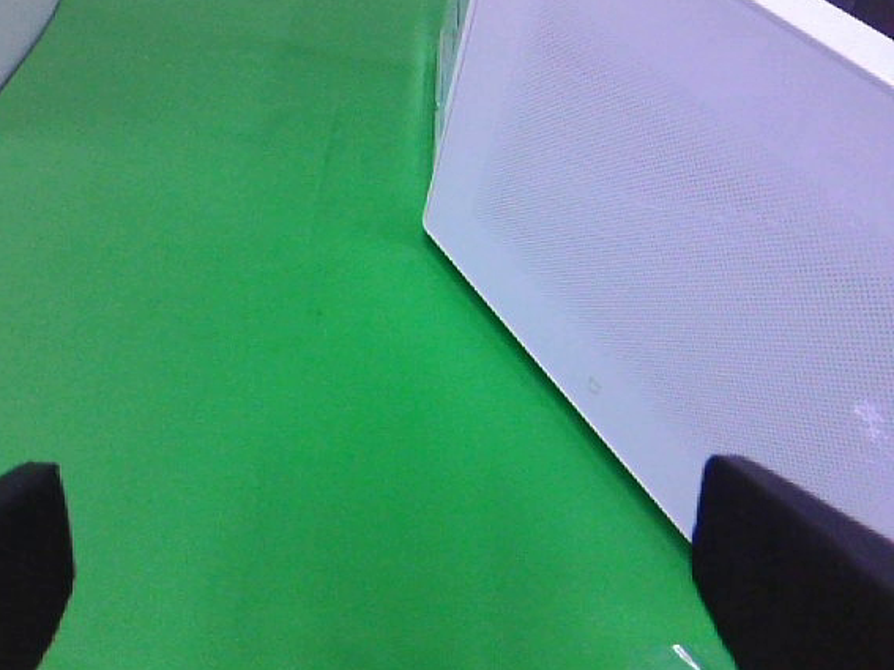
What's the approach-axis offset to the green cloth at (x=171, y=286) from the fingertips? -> 36.4 cm.
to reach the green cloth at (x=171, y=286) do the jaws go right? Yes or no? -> No.
